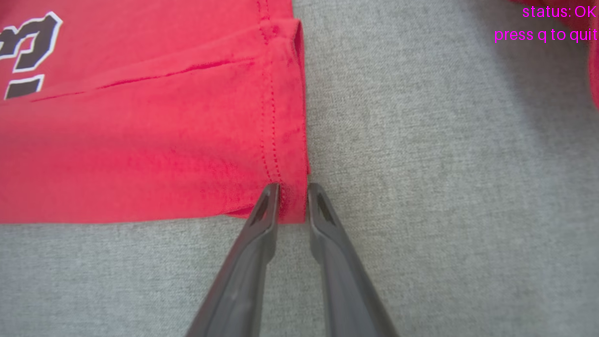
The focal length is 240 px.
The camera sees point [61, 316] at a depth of 10.6 cm.
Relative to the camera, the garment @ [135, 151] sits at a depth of 10.4 cm.
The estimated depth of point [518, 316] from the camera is 8.4 cm.
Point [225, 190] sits 9.9 cm from the camera.
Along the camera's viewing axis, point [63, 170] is 10.9 cm out.
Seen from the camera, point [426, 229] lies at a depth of 9.1 cm.
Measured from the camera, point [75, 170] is 10.8 cm away.
